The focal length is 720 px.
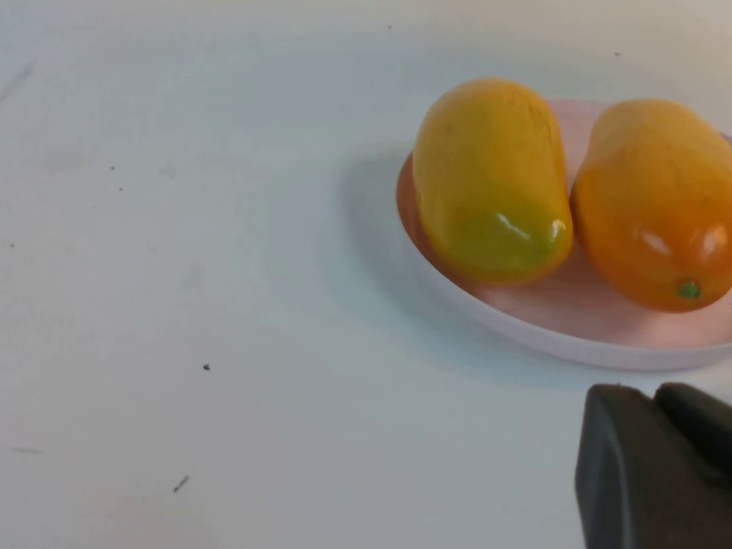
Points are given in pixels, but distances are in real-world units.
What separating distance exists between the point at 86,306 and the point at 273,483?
0.413ft

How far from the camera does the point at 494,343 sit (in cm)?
28.8

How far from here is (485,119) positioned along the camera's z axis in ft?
0.98

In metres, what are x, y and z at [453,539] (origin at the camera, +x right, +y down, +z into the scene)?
(0.027, 0.083, 0.228)

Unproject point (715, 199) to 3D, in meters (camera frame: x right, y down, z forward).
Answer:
(0.126, -0.027, 0.265)

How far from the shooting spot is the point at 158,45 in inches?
19.85

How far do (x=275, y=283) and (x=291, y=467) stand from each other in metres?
0.10

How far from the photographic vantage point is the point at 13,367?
28.9cm

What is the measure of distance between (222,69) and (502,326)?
0.949 feet

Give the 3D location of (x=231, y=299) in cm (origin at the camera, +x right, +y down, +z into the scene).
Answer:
(-5.8, 1.1, 31.4)

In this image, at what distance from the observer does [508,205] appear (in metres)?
0.27

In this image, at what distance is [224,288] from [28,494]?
11.2cm

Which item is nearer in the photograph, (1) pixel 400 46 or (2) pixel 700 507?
(2) pixel 700 507

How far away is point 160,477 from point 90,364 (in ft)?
0.21

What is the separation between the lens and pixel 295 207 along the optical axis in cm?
36.1

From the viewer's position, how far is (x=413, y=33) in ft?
1.67

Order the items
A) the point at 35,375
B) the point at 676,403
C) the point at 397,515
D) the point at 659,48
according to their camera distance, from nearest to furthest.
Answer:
the point at 676,403
the point at 397,515
the point at 35,375
the point at 659,48

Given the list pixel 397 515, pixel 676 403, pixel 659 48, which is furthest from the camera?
pixel 659 48

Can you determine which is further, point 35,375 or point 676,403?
point 35,375

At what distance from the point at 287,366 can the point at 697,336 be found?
0.525 feet

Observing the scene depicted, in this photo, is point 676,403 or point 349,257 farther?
point 349,257

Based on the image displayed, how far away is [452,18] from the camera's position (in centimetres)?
52.3

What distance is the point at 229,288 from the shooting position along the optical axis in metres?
0.32
